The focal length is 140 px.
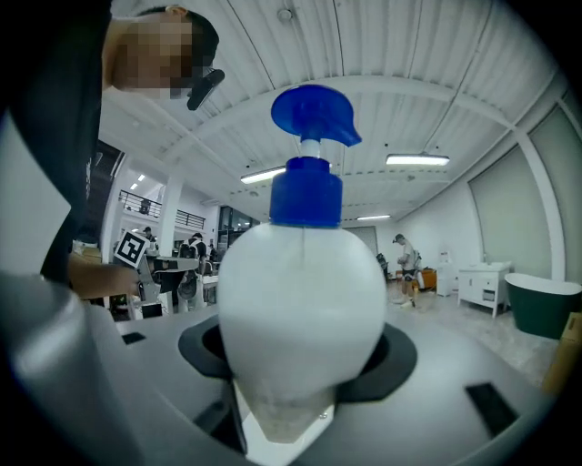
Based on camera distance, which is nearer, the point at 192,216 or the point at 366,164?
the point at 366,164

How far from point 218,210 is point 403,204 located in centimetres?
1059.1

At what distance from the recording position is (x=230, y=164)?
223.9cm

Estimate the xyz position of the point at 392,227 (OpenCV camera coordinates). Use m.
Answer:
(4.293, -0.273, 5.217)

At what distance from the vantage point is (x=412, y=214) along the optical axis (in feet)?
12.720

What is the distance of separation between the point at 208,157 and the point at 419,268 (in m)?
4.550

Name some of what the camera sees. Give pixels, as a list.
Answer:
- bottle (303, 309)

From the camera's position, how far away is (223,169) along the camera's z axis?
7.781ft

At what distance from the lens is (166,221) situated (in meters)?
1.753

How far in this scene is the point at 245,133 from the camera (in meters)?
1.611

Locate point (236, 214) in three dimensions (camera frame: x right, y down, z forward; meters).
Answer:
(-3.770, -1.266, 8.710)

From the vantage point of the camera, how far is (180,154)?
5.146 feet

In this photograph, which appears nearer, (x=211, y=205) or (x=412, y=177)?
(x=412, y=177)

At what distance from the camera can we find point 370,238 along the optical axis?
570.5cm

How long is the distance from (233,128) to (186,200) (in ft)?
28.120

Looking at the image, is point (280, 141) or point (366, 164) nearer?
point (280, 141)

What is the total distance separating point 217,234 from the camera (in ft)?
29.364

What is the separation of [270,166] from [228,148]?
0.803 meters
